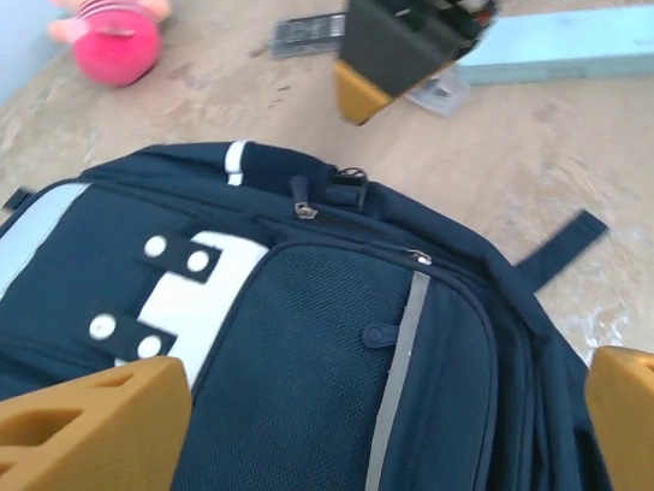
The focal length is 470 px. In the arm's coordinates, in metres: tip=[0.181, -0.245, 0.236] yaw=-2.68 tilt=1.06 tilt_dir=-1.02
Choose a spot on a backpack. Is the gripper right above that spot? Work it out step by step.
Backpack: pixel (363, 347)
Going straight down, the gripper lands at: (439, 462)
Gap right in the picture ≈ -0.038 m
Gap up in the picture ≈ 0.056 m
Picture right, in the arm's axes = (cos(yaw), sin(yaw)) = (cos(-2.68), sin(-2.68)) = (-0.895, -0.445)
Picture up, in the arm's axes = (-sin(yaw), cos(yaw)) = (0.445, -0.895)
Move = gap right * picture right + gap up * picture up = -0.038 * (-0.895, -0.445) + 0.056 * (0.445, -0.895) = (0.059, -0.033) m
Target = tip + move = (0.181, -0.245) + (0.059, -0.033) = (0.240, -0.278) m
Length of the move = sqrt(0.059^2 + (-0.033)^2) = 0.068 m
Lined up (within 0.02 m)? 0.068 >= 0.02, so no
